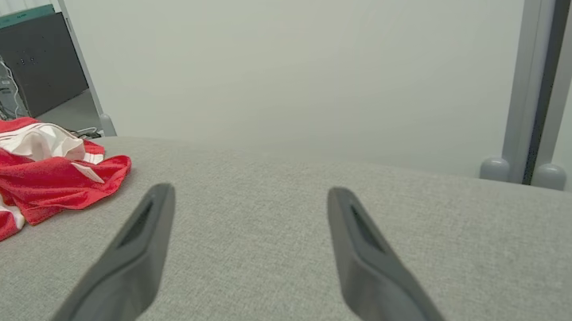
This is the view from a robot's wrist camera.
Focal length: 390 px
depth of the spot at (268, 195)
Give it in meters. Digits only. 0.365
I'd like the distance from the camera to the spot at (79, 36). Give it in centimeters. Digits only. 97.4
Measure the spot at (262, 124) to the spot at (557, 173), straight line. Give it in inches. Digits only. 19.8
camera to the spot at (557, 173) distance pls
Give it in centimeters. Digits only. 57.4
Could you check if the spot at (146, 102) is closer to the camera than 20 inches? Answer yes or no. No
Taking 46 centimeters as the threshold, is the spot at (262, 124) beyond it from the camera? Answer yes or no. Yes
